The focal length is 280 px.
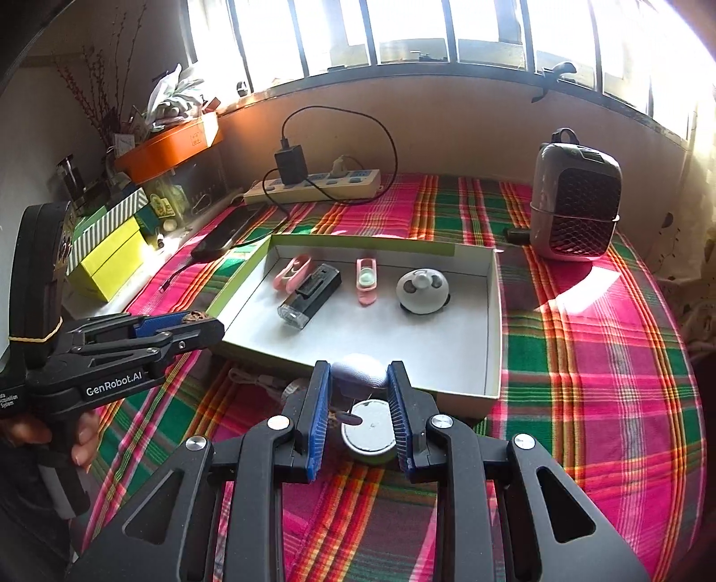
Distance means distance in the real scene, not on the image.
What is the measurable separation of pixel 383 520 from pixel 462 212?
1.198 feet

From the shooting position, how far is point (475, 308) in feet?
0.738

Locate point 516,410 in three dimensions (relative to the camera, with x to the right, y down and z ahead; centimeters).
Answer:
(11.1, 7.7, 15.7)

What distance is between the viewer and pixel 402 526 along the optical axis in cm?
12.0

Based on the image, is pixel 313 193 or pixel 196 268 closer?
pixel 196 268

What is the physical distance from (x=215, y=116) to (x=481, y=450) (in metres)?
0.675

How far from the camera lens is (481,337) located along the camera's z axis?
0.668 ft

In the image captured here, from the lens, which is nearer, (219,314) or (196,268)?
(219,314)

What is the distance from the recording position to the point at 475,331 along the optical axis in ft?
0.685

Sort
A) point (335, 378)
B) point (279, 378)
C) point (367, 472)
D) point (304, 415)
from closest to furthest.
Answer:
1. point (304, 415)
2. point (335, 378)
3. point (367, 472)
4. point (279, 378)

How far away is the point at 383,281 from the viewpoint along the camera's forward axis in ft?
0.875

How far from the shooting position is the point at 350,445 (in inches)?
5.31

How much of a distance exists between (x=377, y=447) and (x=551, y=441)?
0.403 feet

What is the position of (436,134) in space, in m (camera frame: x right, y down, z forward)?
(0.142, -0.296, 0.412)

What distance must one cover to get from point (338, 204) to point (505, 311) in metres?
0.299

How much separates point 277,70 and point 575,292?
0.667 m

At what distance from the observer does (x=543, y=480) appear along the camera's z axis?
0.156ft

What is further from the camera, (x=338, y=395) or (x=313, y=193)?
(x=313, y=193)

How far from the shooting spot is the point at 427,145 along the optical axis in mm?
433

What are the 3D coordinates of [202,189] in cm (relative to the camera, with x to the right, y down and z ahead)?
(-34.8, -25.0, 51.6)

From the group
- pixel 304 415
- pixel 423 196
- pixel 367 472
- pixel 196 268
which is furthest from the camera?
pixel 423 196

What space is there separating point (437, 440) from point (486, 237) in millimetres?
294

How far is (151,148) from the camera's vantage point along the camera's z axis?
13.92 inches
